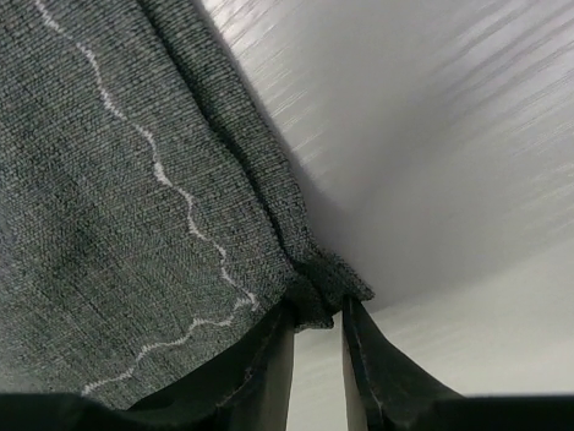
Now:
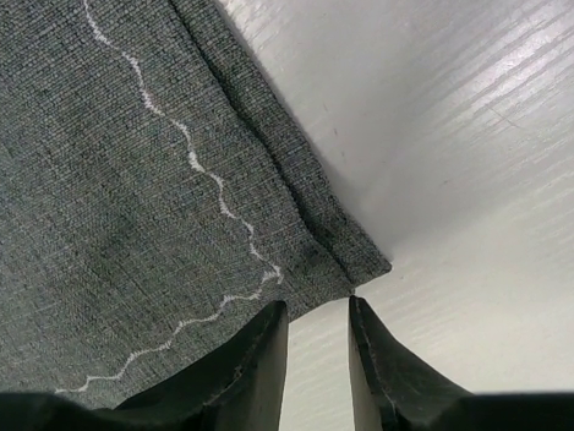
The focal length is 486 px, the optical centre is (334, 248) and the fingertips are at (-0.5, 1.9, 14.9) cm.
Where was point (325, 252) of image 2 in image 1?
[305, 281]
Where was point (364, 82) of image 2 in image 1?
[361, 97]
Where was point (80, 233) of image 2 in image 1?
[28, 250]
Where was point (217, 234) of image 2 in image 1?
[185, 254]
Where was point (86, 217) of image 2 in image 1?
[36, 232]
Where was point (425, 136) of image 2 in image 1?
[430, 163]
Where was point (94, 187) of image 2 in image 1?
[47, 198]
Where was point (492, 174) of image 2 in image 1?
[505, 210]
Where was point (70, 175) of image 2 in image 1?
[17, 184]
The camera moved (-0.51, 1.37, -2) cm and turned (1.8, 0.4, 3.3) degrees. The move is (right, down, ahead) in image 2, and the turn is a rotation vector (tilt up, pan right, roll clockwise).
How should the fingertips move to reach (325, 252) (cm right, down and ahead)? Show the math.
Same point in image 1: (305, 281)
Lens distortion: small
Without the rotation = (305, 281) rotated by (-1.8, -0.4, -3.3) degrees = (304, 298)
Shift in y = 298 − 252 = 46 px
Pixels from centre = 298 − 248 = 50 px
Depth = (focal length × move down − pixels from centre × move ahead) / shift = (486 × 1.37 − 50 × (-2)) / 46 = (665.82 − (-100)) / 46 = 765.82 / 46 = 16.6 cm
Right of the camera = (x − centre x) × depth / focal length = (325 − 334) × 16.6 / 486 = -0.3 cm
Down from the camera = (y − centre y) × depth / focal length = (252 − 248) × 16.6 / 486 = 0.1 cm
Offset = (right, down, depth) − fingertips = (-0.3, 0.1, 16.6) − (-0.5, 1.9, 14.9) = (0.2, -1.8, 1.7) cm
Between the fingers? no
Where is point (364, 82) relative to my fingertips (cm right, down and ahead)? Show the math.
Same point in image 1: (361, 97)
Lens distortion: small
Without the rotation = (361, 97) rotated by (-1.8, -0.4, -3.3) degrees = (349, 112)
Shift in y = 112 − 82 = 30 px
Pixels from centre = 112 − 248 = -136 px
Depth = (focal length × move down − pixels from centre × move ahead) / shift = (486 × 1.37 − (-136) × (-2)) / 30 = (665.82 − 272) / 30 = 393.82 / 30 = 13.1 cm
Right of the camera = (x − centre x) × depth / focal length = (364 − 334) × 13.1 / 486 = 0.8 cm
Down from the camera = (y − centre y) × depth / focal length = (82 − 248) × 13.1 / 486 = -4.5 cm
Offset = (right, down, depth) − fingertips = (0.8, -4.5, 13.1) − (-0.5, 1.9, 14.9) = (1.3, -6.4, -1.8) cm
Between the fingers? no
